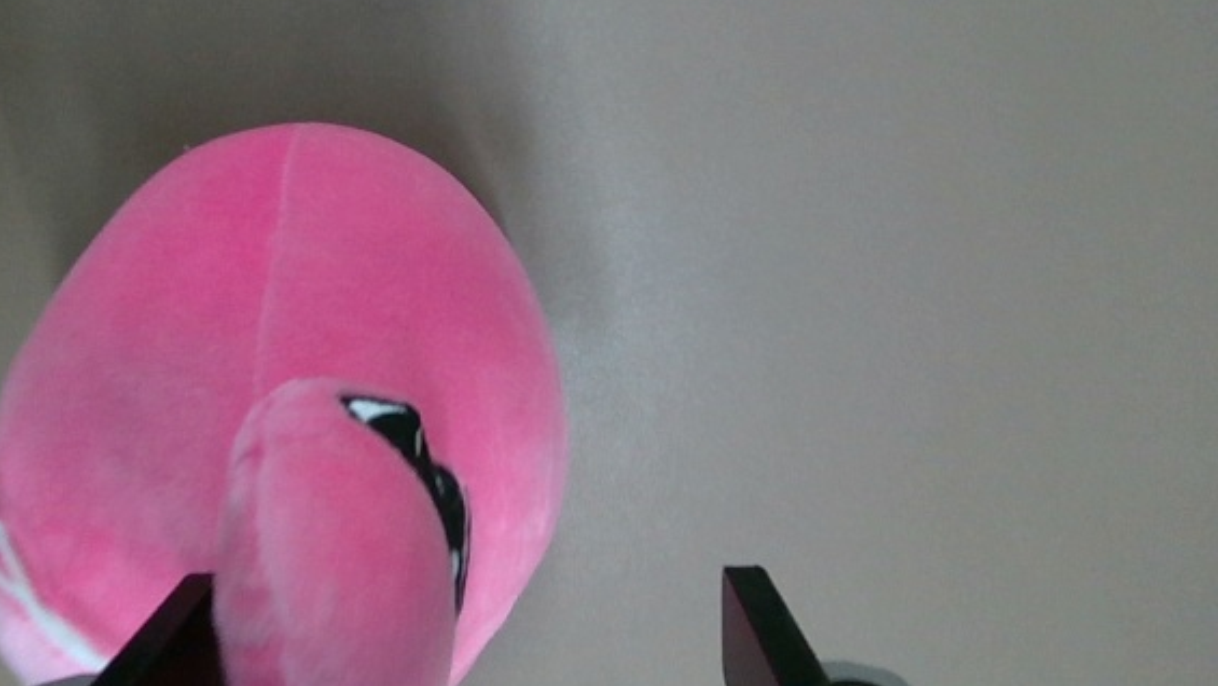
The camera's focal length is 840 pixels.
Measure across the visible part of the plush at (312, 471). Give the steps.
Physical size ≈ 12.7 cm
Opposite edges: (38, 324), (523, 584)
Size in the image = √((523 - 38)² + (584 - 324)²) = 550 px
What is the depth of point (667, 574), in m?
0.322
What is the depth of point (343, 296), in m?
0.178
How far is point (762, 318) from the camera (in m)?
0.311
